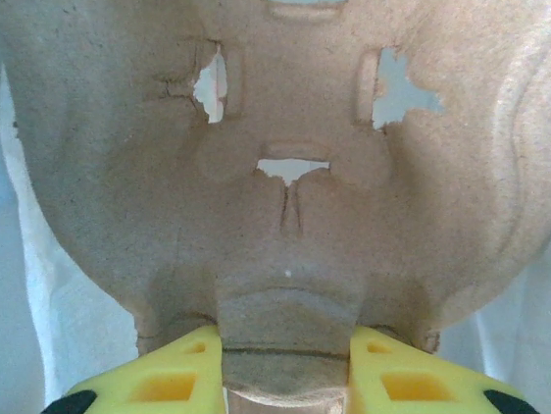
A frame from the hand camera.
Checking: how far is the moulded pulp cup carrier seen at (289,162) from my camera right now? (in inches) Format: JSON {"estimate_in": 4.6}
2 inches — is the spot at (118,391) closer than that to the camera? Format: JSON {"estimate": false}
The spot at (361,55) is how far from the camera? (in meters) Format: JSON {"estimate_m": 0.104}
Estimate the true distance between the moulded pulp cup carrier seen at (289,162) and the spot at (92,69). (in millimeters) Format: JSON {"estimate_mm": 60}
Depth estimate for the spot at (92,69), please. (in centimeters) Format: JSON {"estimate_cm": 7.2}
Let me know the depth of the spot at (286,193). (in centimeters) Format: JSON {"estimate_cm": 10.8}
